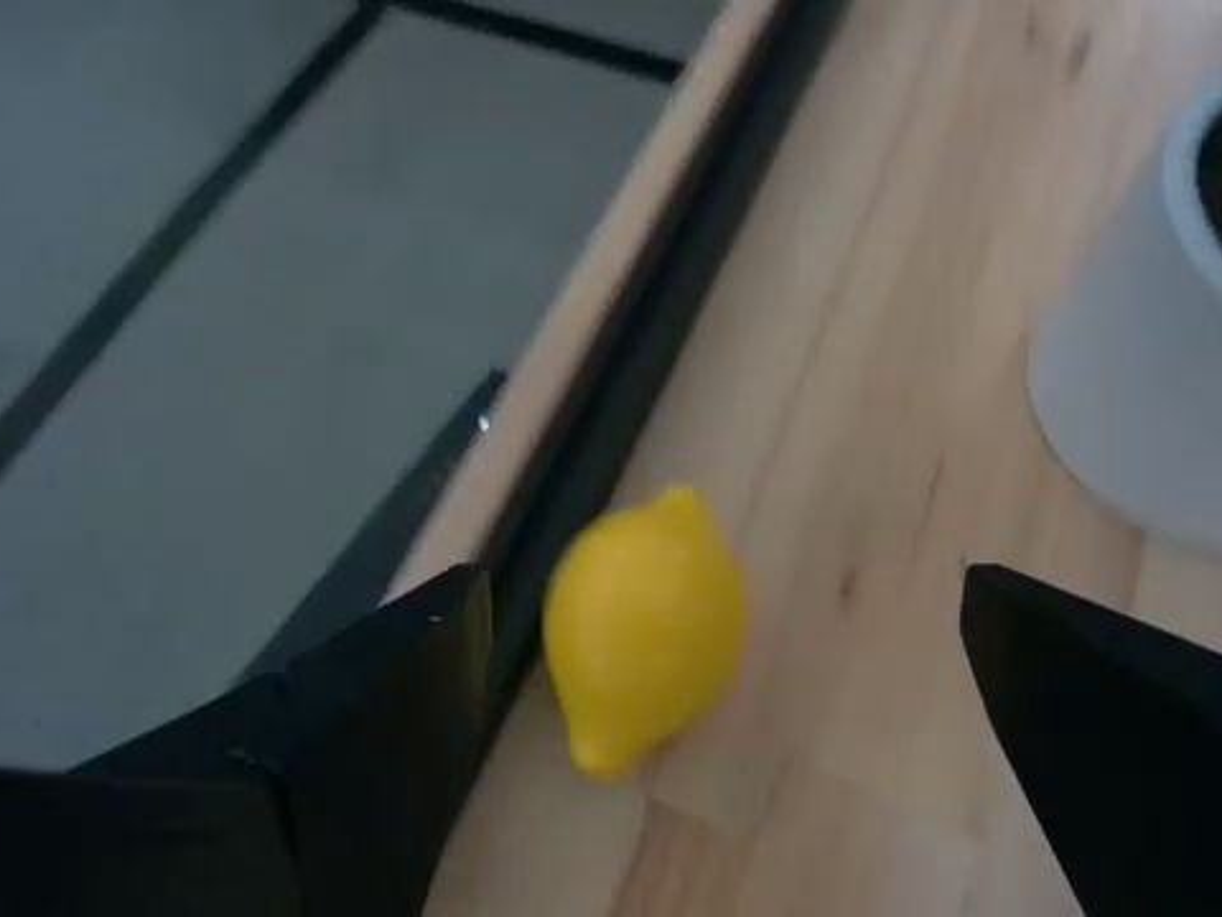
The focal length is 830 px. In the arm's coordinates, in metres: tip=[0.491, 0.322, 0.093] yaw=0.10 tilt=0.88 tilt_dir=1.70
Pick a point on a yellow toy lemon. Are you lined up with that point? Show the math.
Yellow toy lemon: at (645, 625)
Going straight down, the gripper lands at: (719, 755)
Offset right in the image ~ -0.015 m
Offset up in the image ~ 0.020 m
Image right, in the arm's axes = (cos(yaw), sin(yaw)) = (cos(0.10), sin(0.10)) = (0.995, 0.100)
Image up, in the arm's axes = (-sin(yaw), cos(yaw)) = (-0.100, 0.995)
Move = offset right * image right + offset up * image up = -0.015 * (0.995, 0.100) + 0.020 * (-0.100, 0.995) = (-0.017, 0.018) m
New position = tip + move = (0.491, 0.322) + (-0.017, 0.018) = (0.474, 0.340) m
Distance to move = sqrt((-0.017)**2 + 0.018**2) = 0.025 m
Lined up (within 0.02 m)? 0.025 >= 0.02, so no
